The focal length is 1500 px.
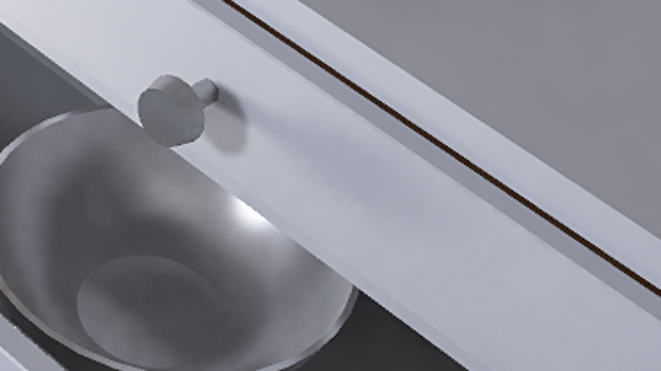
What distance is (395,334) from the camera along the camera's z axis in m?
0.665

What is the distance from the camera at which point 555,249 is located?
50.7cm

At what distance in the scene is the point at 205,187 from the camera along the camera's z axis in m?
0.668

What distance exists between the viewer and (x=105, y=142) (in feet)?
2.144

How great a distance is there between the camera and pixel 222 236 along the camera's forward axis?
665 mm

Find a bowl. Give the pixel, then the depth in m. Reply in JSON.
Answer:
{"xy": [148, 265], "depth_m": 0.652}
